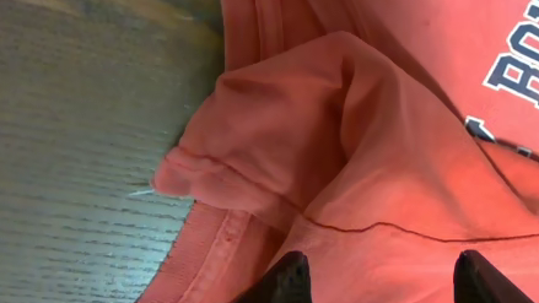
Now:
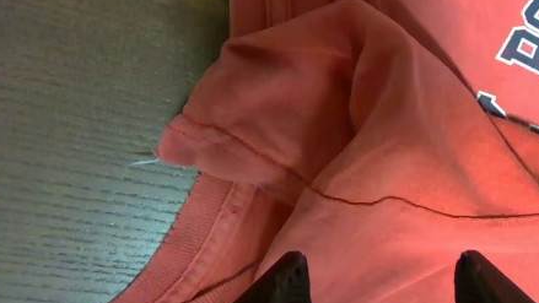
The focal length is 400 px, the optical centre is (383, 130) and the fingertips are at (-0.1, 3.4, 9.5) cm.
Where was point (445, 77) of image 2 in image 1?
[433, 105]
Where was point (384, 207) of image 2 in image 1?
[375, 234]
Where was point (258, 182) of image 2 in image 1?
[252, 209]
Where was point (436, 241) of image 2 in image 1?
[427, 265]
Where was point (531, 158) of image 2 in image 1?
[518, 181]
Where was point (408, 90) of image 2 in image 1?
[396, 118]
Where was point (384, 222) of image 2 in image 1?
[376, 248]
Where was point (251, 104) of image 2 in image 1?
[244, 135]
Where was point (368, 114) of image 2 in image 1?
[359, 143]
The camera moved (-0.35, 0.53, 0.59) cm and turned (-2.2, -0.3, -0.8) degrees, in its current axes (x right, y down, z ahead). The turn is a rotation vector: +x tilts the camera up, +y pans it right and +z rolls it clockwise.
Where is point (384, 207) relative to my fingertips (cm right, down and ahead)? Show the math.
Same point in image 1: (375, 234)
Lens distortion: small, but the parallax is too slight for a reliable depth
Estimated depth ≈ 16.1 cm
Right of the camera = (x - centre x) * depth / focal length = (384 - 383) * 16.1 / 400 = 0.0 cm
Down from the camera = (y - centre y) * depth / focal length = (207 - 130) * 16.1 / 400 = 3.1 cm
From the fingertips = (right, down, depth) - fingertips = (0.0, 3.1, 16.1) - (-0.1, 3.4, 9.5) = (0.1, -0.3, 6.6) cm
Between the fingers? no
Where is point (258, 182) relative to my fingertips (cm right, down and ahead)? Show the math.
Same point in image 1: (252, 209)
Lens distortion: small
Without the rotation = (252, 209) rotated by (2.2, 0.3, 0.8) degrees = (254, 191)
Parallax in y = 191 - 182 = 9 px, too small to triangulate
Estimated depth ≈ 16.5 cm
Right of the camera = (x - centre x) * depth / focal length = (258 - 383) * 16.5 / 400 = -5.2 cm
Down from the camera = (y - centre y) * depth / focal length = (182 - 130) * 16.5 / 400 = 2.1 cm
From the fingertips = (right, down, depth) - fingertips = (-5.2, 2.1, 16.5) - (-0.1, 3.4, 9.5) = (-5.1, -1.3, 7.0) cm
Between the fingers? no
